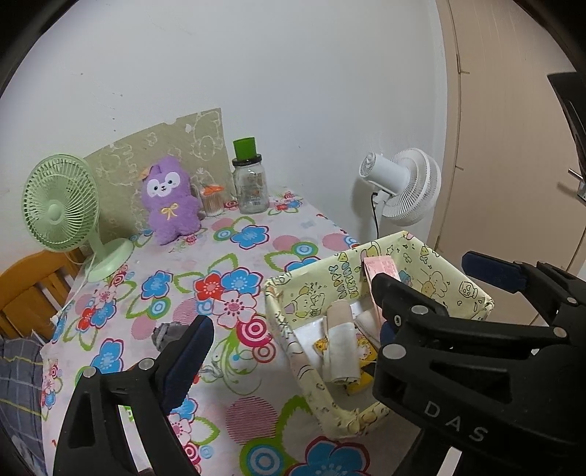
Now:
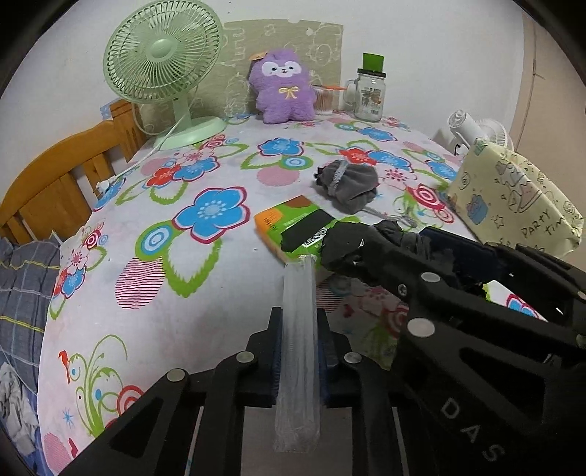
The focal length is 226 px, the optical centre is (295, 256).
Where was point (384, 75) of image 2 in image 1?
[259, 159]
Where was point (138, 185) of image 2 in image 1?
[73, 325]
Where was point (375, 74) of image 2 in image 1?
[248, 163]
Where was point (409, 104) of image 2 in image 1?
[313, 166]
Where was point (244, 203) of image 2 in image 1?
[121, 357]
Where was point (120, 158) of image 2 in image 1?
[69, 274]
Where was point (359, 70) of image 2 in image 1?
[233, 163]
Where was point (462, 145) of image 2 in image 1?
[379, 191]
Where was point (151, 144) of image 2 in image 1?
[83, 273]
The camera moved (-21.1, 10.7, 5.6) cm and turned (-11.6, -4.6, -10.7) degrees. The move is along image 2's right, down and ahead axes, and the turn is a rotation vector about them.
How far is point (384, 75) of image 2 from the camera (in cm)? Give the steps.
Same point in image 1: (259, 159)
Lens distortion: too large to triangulate
Estimated depth ≈ 38.0 cm
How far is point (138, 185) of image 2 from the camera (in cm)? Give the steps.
Same point in image 1: (73, 325)
Lens distortion: too large to triangulate
Estimated depth ≈ 27.4 cm
